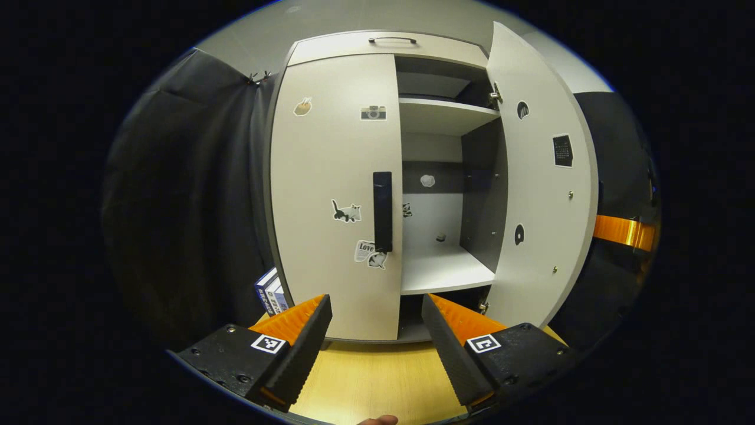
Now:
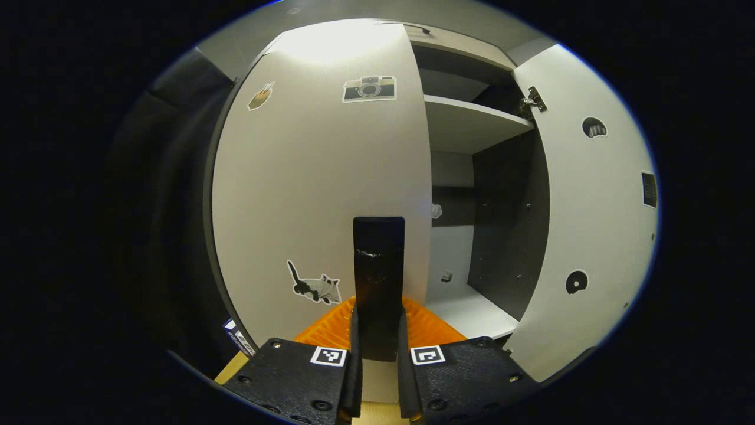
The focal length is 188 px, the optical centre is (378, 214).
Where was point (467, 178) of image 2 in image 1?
[458, 155]
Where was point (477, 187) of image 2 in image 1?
[464, 162]
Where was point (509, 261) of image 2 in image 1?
[486, 221]
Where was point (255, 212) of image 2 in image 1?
[305, 179]
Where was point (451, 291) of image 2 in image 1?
[443, 249]
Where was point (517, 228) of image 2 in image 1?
[490, 194]
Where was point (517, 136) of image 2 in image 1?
[489, 122]
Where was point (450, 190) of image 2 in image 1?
[442, 165]
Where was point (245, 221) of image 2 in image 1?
[297, 185]
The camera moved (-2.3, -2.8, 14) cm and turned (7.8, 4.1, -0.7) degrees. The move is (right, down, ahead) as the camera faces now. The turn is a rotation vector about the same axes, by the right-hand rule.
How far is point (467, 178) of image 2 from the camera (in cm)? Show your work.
Same point in image 1: (458, 155)
Lens distortion: too large to triangulate
Depth by eye ≈ 49.4 cm
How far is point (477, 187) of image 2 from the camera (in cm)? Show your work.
Same point in image 1: (464, 162)
Lens distortion: too large to triangulate
Depth by eye ≈ 47.4 cm
